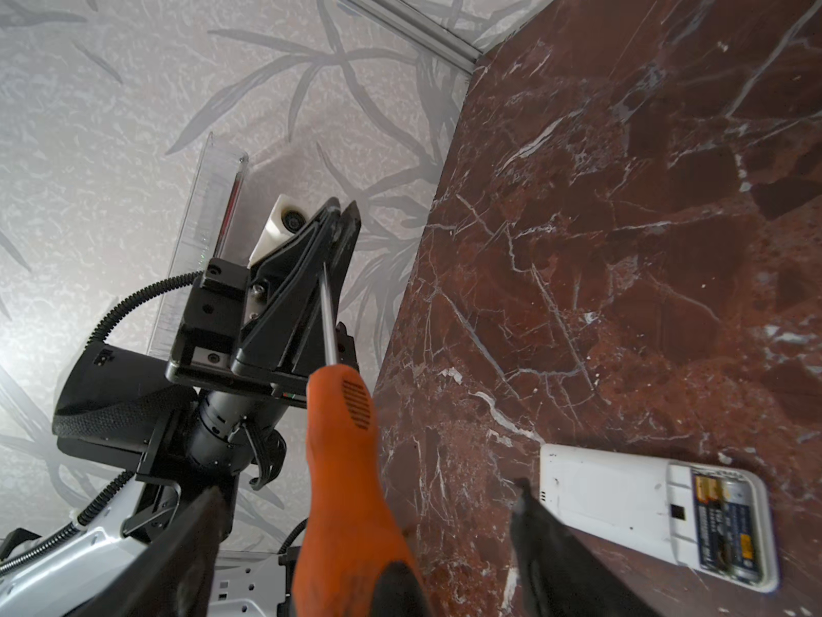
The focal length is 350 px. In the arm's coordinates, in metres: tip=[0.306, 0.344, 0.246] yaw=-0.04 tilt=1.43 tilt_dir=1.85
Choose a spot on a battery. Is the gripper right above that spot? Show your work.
Battery: pixel (745, 568)
Going straight down, the gripper lands at: (805, 571)
Error right in the image ≈ -0.018 m
Error up in the image ≈ 0.003 m
Image right, in the arm's axes = (cos(yaw), sin(yaw)) = (cos(-0.04), sin(-0.04)) = (0.999, -0.040)
Image up, in the arm's axes = (-sin(yaw), cos(yaw)) = (0.040, 0.999)
Move = error right · image right + error up · image up = -0.018 · (0.999, -0.040) + 0.003 · (0.040, 0.999) = (-0.018, 0.004) m
New position = tip + move = (0.306, 0.344) + (-0.018, 0.004) = (0.288, 0.348) m
Length of the move = √((-0.018)² + 0.004²) = 0.018 m
Lined up (within 0.02 m)? 0.018 < 0.02, so yes
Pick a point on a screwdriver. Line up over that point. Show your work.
Screwdriver: pixel (354, 568)
Going straight down, the gripper lands at: (805, 571)
Error right in the image ≈ 0.022 m, after correcting for the viewing angle (in raw pixels, the point is left of the landing spot)
Error up in the image ≈ -0.016 m
Image right, in the arm's axes = (cos(yaw), sin(yaw)) = (cos(-0.04), sin(-0.04)) = (0.999, -0.040)
Image up, in the arm's axes = (-sin(yaw), cos(yaw)) = (0.040, 0.999)
Move = error right · image right + error up · image up = 0.022 · (0.999, -0.040) + (-0.016) · (0.040, 0.999) = (0.021, -0.017) m
New position = tip + move = (0.306, 0.344) + (0.021, -0.017) = (0.327, 0.327) m
Length of the move = √(0.021² + (-0.017)²) = 0.027 m
Lined up before the move (within 0.02 m)? 0.027 ≥ 0.02, so no
